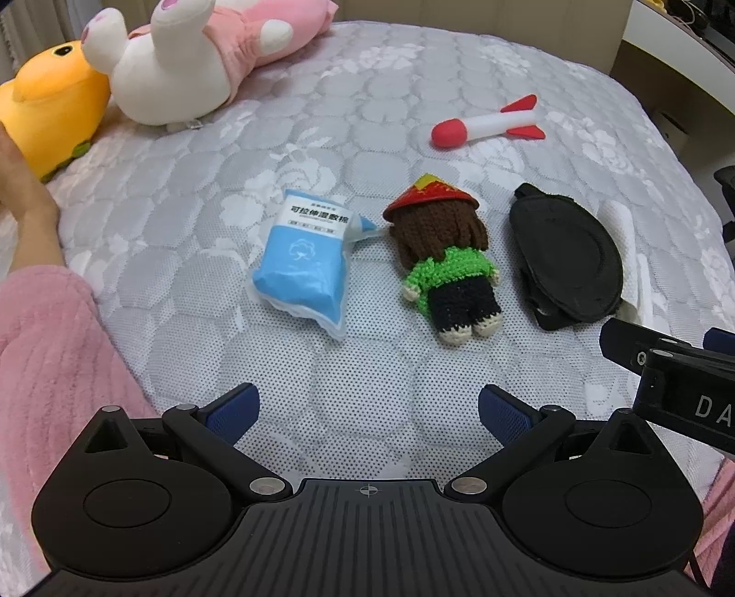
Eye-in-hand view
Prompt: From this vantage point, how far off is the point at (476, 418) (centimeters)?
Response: approx. 23.2 cm

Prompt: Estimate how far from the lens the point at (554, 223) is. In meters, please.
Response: approx. 0.285 m

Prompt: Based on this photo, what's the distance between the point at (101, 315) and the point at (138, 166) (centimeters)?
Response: approx. 22.2 cm

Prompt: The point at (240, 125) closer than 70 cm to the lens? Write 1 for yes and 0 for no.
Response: 1

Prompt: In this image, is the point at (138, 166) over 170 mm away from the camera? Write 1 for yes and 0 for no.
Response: 1

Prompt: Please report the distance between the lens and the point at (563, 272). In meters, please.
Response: approx. 0.262 m

